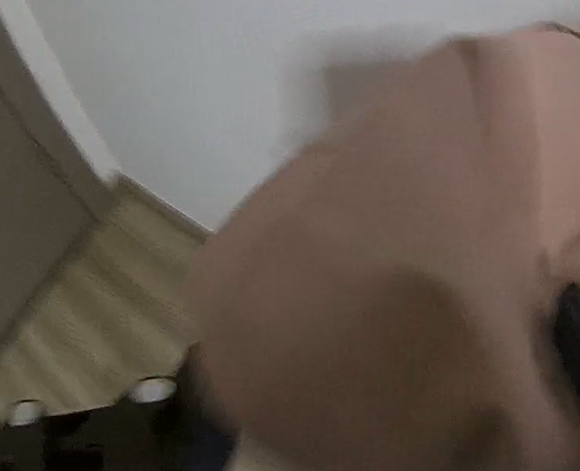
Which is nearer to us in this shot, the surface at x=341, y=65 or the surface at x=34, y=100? the surface at x=341, y=65
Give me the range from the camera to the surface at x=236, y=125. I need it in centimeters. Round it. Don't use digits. fifty-five centimetres
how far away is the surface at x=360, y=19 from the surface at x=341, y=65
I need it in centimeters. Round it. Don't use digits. five centimetres
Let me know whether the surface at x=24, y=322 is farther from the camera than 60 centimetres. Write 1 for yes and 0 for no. 1
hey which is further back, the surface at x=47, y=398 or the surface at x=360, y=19 the surface at x=47, y=398
